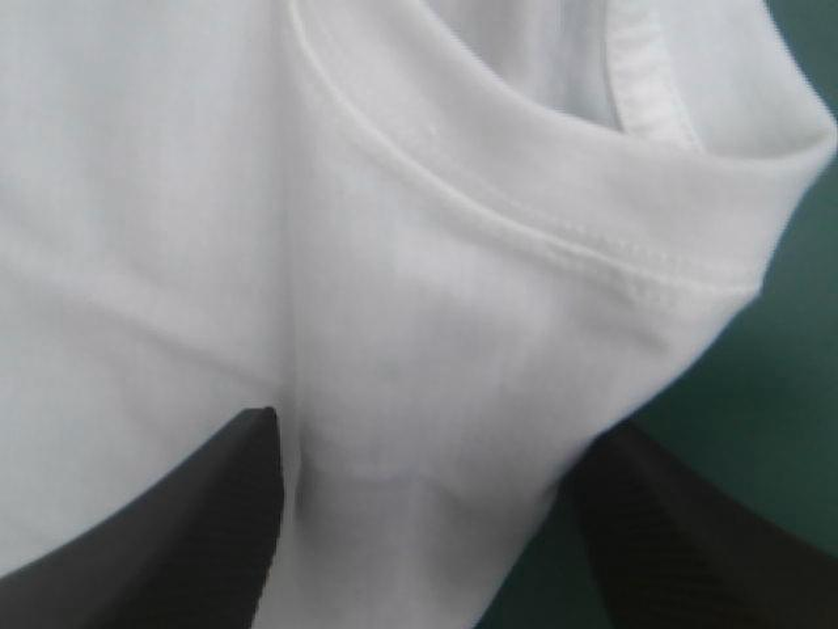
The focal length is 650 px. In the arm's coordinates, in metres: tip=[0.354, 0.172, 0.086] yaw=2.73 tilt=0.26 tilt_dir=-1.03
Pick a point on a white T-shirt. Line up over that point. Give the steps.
White T-shirt: pixel (443, 229)
Going straight down, the gripper lands at: (424, 454)
Offset right in the image ≈ 0.002 m
Offset up in the image ≈ 0.042 m
Image right, in the arm's axes = (cos(yaw), sin(yaw)) = (cos(2.73), sin(2.73)) = (-0.916, 0.400)
Image up, in the arm's axes = (-sin(yaw), cos(yaw)) = (-0.400, -0.916)
Move = offset right * image right + offset up * image up = 0.002 * (-0.916, 0.400) + 0.042 * (-0.400, -0.916) = (-0.019, -0.038) m
New position = tip + move = (0.354, 0.172) + (-0.019, -0.038) = (0.335, 0.134) m
Distance to move = sqrt((-0.019)^2 + (-0.038)^2) = 0.042 m
Lined up before moving (within 0.02 m)? 0.042 >= 0.02, so no
